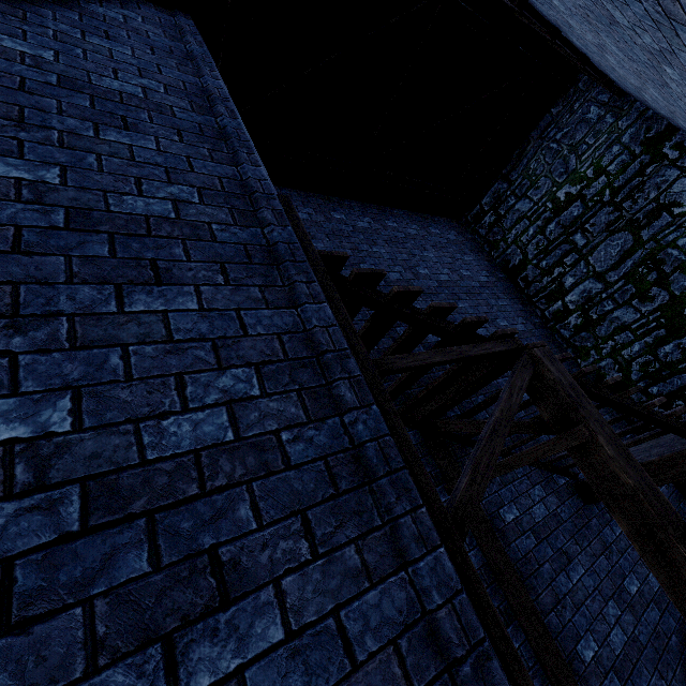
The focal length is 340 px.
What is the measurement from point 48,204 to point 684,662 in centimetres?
806

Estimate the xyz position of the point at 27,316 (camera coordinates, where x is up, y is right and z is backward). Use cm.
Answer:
(11, -134, -146)

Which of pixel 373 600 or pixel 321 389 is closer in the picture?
pixel 373 600

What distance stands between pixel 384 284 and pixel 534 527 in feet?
14.4

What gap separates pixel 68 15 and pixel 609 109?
30.0 ft

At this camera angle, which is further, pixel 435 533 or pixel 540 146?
pixel 540 146

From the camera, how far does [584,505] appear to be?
5281 mm

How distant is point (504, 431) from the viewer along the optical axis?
99.6 inches

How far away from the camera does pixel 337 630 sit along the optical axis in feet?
4.24

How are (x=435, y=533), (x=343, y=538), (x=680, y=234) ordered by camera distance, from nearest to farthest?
(x=343, y=538) → (x=435, y=533) → (x=680, y=234)

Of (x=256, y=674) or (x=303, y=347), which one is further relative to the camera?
(x=303, y=347)

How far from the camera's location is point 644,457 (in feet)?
17.2

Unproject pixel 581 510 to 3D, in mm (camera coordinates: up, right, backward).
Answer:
(-2533, 3602, -5180)

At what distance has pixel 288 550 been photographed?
1377 millimetres

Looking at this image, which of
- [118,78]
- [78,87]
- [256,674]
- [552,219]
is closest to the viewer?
[256,674]

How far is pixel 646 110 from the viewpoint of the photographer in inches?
261

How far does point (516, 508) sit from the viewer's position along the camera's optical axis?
4.65m

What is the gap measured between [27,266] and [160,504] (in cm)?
127

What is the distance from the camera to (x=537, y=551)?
14.4 ft

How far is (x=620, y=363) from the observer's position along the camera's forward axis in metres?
7.32

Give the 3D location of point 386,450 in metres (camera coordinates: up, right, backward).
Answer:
(-0.57, 0.23, -1.81)

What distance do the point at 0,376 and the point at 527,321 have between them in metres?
8.92

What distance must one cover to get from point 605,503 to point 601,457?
0.40 m
